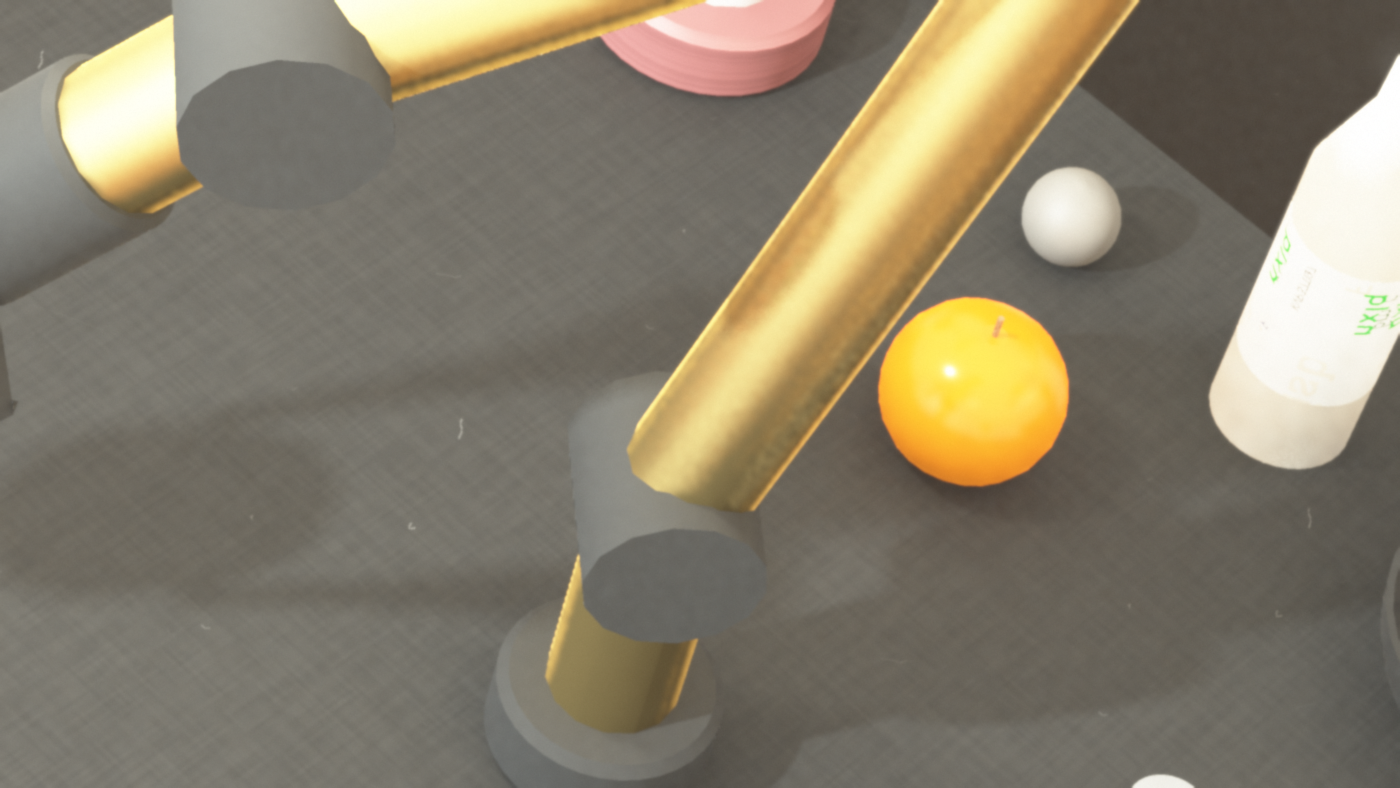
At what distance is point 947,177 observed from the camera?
153.1 centimetres

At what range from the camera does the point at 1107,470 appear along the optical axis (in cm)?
192.7

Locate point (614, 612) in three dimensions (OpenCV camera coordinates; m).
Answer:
(-0.030, 0.076, 1.673)

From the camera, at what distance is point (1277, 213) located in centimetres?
254.8

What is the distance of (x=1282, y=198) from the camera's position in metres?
2.540

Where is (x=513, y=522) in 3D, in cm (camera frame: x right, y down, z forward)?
(-7.2, 5.0, 184.7)

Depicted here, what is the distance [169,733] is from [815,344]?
0.315 m

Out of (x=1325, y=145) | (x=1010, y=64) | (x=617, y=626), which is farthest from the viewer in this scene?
(x=1325, y=145)

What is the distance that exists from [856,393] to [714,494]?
11.39 inches

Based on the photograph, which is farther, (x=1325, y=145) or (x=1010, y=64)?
(x=1325, y=145)

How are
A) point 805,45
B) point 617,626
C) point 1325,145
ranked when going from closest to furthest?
point 617,626 → point 1325,145 → point 805,45

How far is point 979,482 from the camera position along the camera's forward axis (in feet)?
6.177

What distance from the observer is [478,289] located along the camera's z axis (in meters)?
1.922

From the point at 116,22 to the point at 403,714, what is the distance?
362mm

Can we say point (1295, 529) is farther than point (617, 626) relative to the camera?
Yes

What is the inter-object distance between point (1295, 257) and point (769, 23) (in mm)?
262

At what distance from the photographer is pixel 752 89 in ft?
6.618

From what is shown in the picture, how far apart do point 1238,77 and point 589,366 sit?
28.03 inches

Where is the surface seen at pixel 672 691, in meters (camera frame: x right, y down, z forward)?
(-0.010, 0.108, 1.742)

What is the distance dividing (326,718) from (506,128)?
1.047 feet

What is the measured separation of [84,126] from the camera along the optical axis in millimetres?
1452

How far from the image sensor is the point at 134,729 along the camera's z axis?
174.8cm
